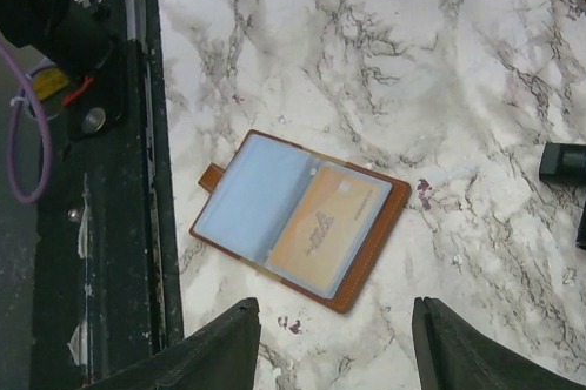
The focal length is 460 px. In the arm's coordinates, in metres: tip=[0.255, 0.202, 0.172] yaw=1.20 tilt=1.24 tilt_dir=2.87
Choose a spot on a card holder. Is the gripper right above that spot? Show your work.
Card holder: at (310, 217)
Where the gripper would land: (422, 365)
Gap right in the picture: about -0.076 m
Gap up in the picture: about 0.109 m
Picture right, in the arm's axes = (cos(yaw), sin(yaw)) = (cos(1.20), sin(1.20)) = (0.362, 0.932)
Picture up, in the arm's axes = (-sin(yaw), cos(yaw)) = (-0.932, 0.362)
Move = gap right * picture right + gap up * picture up = -0.076 * (0.362, 0.932) + 0.109 * (-0.932, 0.362) = (-0.129, -0.031) m
Target = tip + move = (0.255, 0.202) + (-0.129, -0.031) = (0.126, 0.171) m
Distance to move = sqrt((-0.129)^2 + (-0.031)^2) = 0.133 m
Lined up (within 0.02 m)? 0.133 >= 0.02, so no
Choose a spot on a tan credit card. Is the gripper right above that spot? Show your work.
Tan credit card: at (320, 241)
Where the gripper would land: (422, 365)
Gap right in the picture: about -0.067 m
Gap up in the picture: about 0.089 m
Picture right, in the arm's axes = (cos(yaw), sin(yaw)) = (cos(1.20), sin(1.20)) = (0.362, 0.932)
Picture up, in the arm's axes = (-sin(yaw), cos(yaw)) = (-0.932, 0.362)
Move = gap right * picture right + gap up * picture up = -0.067 * (0.362, 0.932) + 0.089 * (-0.932, 0.362) = (-0.107, -0.030) m
Target = tip + move = (0.255, 0.202) + (-0.107, -0.030) = (0.148, 0.172) m
Distance to move = sqrt((-0.107)^2 + (-0.030)^2) = 0.111 m
Lined up (within 0.02 m)? 0.111 >= 0.02, so no
